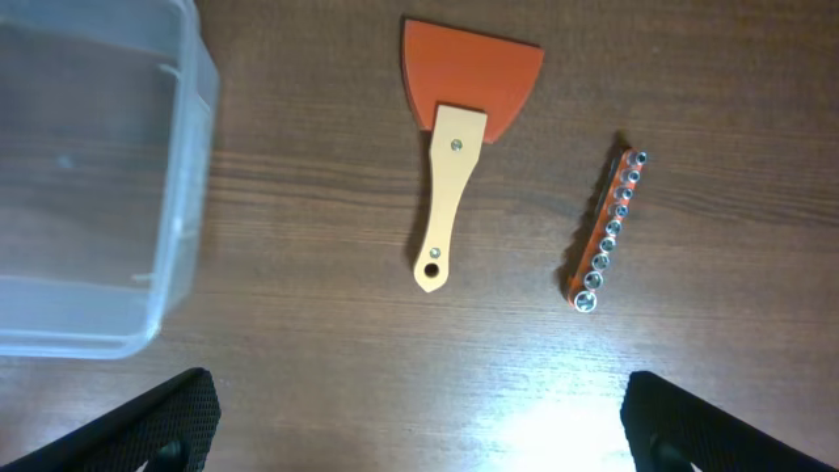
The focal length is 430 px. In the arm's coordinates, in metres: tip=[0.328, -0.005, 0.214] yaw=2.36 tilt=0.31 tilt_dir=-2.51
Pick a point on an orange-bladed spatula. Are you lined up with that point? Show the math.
Orange-bladed spatula: pixel (469, 71)
Going straight down, the gripper lands at: (402, 244)
Offset right in the image ≈ 0.046 m
Offset up in the image ≈ 0.121 m
Image right, in the arm's axes = (cos(yaw), sin(yaw)) = (cos(2.36), sin(2.36)) = (-0.710, 0.704)
Image up, in the arm's axes = (-sin(yaw), cos(yaw)) = (-0.704, -0.710)
Move = offset right × image right + offset up × image up = 0.046 × (-0.710, 0.704) + 0.121 × (-0.704, -0.710) = (-0.118, -0.054) m
Target = tip + move = (0.328, -0.005) + (-0.118, -0.054) = (0.210, -0.059) m
Distance to move = √((-0.118)² + (-0.054)²) = 0.130 m
Lined up (within 0.02 m)? 0.130 ≥ 0.02, so no
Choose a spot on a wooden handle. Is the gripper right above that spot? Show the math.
Wooden handle: pixel (459, 123)
Going straight down, the gripper lands at: (402, 244)
Offset right in the image ≈ 0.039 m
Offset up in the image ≈ 0.085 m
Image right, in the arm's axes = (cos(yaw), sin(yaw)) = (cos(2.36), sin(2.36)) = (-0.710, 0.704)
Image up, in the arm's axes = (-sin(yaw), cos(yaw)) = (-0.704, -0.710)
Move = offset right × image right + offset up × image up = 0.039 × (-0.710, 0.704) + 0.085 × (-0.704, -0.710) = (-0.088, -0.033) m
Target = tip + move = (0.328, -0.005) + (-0.088, -0.033) = (0.240, -0.038) m
Distance to move = √((-0.088)² + (-0.033)²) = 0.094 m
Lined up (within 0.02 m)? 0.094 ≥ 0.02, so no
